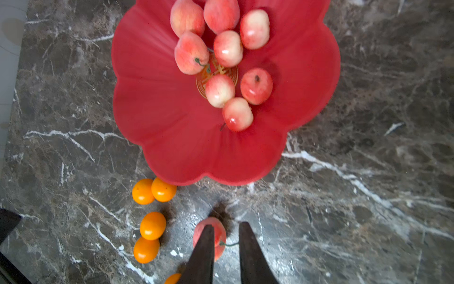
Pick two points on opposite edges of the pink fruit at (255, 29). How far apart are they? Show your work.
Physical size ~ 3.1 cm
Opposite edges: (240, 29), (269, 29)
Apparent size = 269 - 240 = 29 px
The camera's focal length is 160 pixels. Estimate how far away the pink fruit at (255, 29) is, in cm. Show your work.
Depth = focal length * physical size / apparent size = 160 * 3.1 / 29 = 17.1 cm
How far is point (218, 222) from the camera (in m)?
0.19
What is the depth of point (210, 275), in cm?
7.2
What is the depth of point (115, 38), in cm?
20.3
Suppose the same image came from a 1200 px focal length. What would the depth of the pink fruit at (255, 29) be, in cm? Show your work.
Depth = focal length * physical size / apparent size = 1200 * 3.1 / 29 = 128.3 cm
